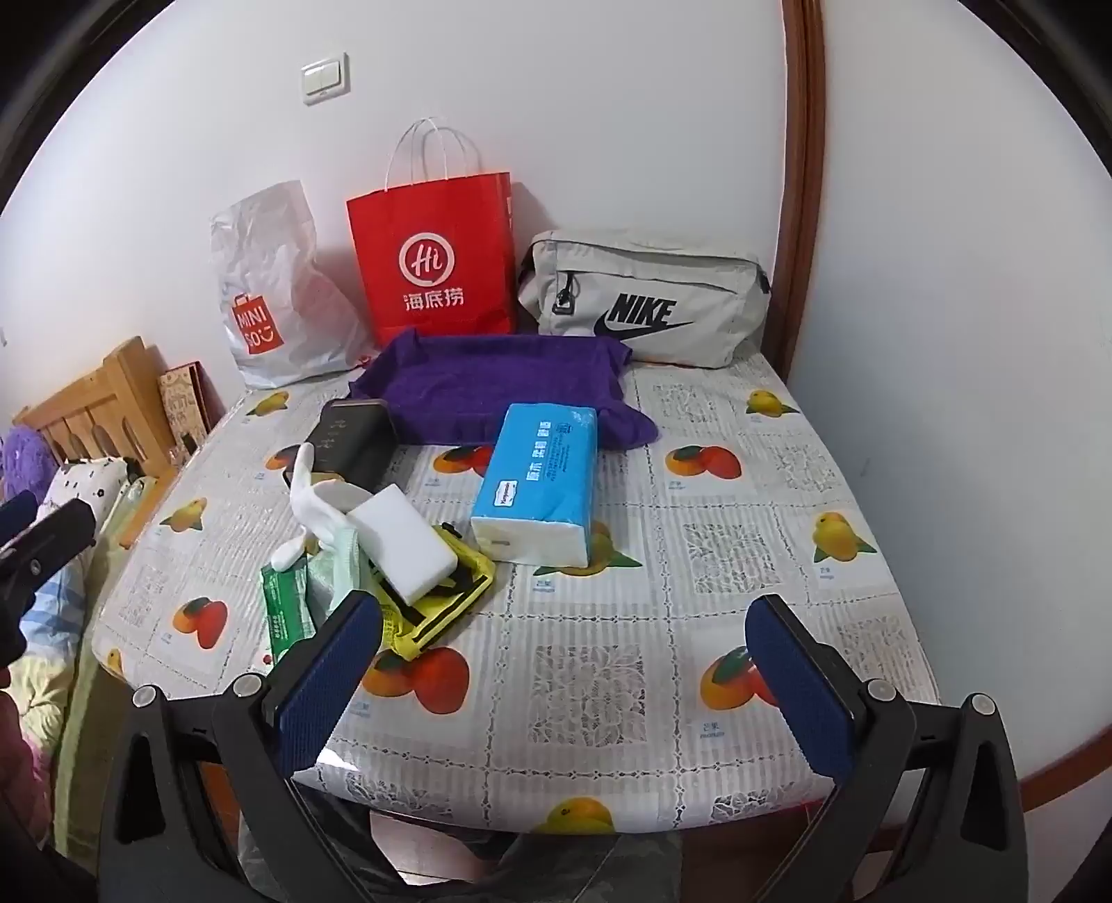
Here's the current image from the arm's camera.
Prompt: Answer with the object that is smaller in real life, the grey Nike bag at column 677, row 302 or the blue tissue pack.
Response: The blue tissue pack.

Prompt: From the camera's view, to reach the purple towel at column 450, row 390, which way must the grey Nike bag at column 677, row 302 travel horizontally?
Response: Left.

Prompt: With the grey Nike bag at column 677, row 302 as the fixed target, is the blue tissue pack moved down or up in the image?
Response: Up.

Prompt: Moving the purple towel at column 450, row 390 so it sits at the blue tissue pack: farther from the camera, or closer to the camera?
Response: Closer.

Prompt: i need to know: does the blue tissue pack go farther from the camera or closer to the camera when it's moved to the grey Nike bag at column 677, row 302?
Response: Farther.

